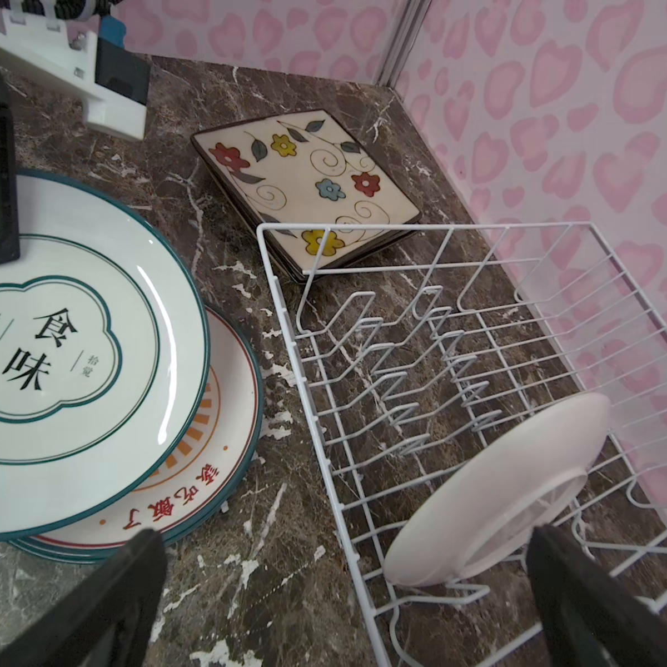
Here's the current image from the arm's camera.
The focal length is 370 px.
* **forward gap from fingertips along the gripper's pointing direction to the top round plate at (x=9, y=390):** 12 cm
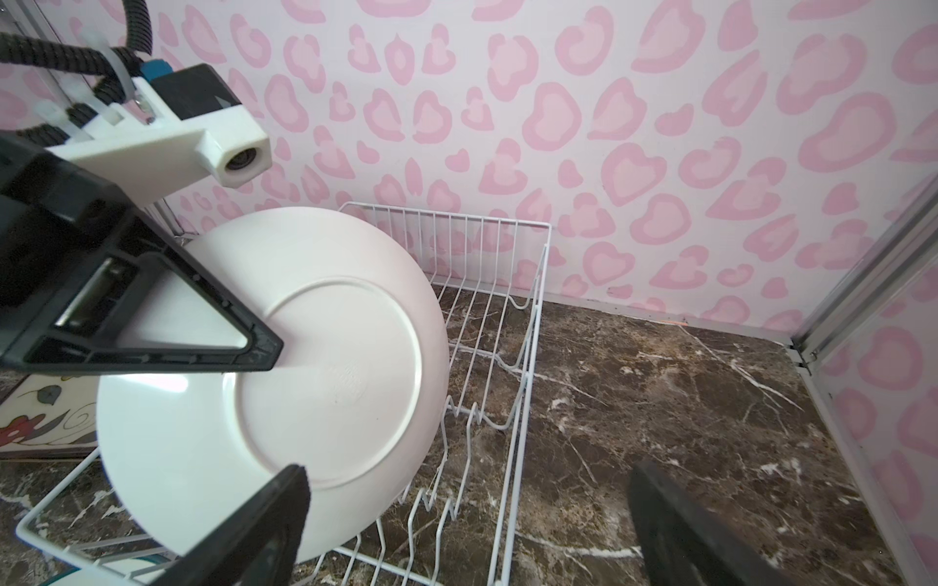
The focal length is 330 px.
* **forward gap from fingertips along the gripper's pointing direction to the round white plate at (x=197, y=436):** 4 cm
